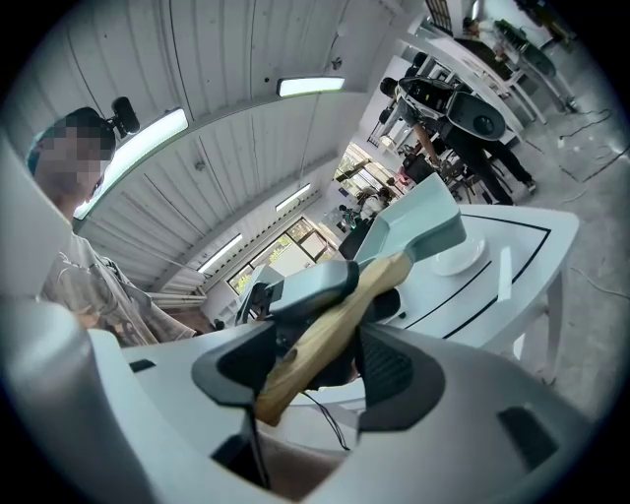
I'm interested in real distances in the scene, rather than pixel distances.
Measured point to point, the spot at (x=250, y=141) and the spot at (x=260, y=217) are 2.10 meters apart.
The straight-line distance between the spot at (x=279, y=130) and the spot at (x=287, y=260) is 3.21 meters.
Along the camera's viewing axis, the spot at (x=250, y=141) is 1.76 meters out.
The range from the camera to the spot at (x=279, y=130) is 1.96 meters.
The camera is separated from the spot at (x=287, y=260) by 4.28 meters.
